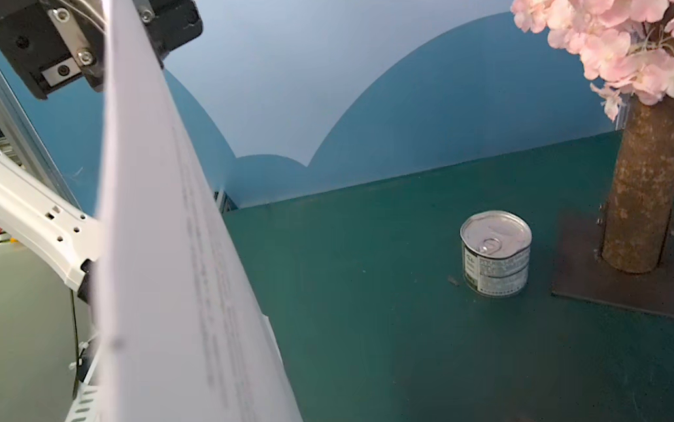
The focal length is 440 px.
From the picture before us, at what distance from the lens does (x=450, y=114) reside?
0.762 metres

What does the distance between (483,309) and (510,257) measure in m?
0.070

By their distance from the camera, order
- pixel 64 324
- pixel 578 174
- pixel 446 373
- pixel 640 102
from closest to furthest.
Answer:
pixel 640 102 < pixel 446 373 < pixel 64 324 < pixel 578 174

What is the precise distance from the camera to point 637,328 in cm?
48.8

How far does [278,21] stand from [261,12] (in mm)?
28

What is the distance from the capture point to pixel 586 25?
398mm

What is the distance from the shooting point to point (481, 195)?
710 mm

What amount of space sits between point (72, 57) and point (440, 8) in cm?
57.4

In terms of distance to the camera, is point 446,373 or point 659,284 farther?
point 659,284

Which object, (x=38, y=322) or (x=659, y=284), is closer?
(x=659, y=284)

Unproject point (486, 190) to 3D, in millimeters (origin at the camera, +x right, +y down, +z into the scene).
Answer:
(233, -33, 716)

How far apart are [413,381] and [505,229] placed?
0.656 feet

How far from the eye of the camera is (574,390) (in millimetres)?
450

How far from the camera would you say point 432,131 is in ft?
2.547

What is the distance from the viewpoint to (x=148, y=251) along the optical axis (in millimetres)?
68

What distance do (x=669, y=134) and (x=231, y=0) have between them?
0.564 metres

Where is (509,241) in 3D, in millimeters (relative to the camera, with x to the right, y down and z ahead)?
(199, 32, 529)

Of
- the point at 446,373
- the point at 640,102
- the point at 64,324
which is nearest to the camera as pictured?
the point at 640,102

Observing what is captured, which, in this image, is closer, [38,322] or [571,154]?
[38,322]

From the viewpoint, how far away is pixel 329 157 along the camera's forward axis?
797 millimetres

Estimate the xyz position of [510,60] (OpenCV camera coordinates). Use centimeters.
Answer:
(27.5, -22.5, 71.9)

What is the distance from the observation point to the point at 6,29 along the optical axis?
20.7 cm

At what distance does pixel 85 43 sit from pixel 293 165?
1.931 feet
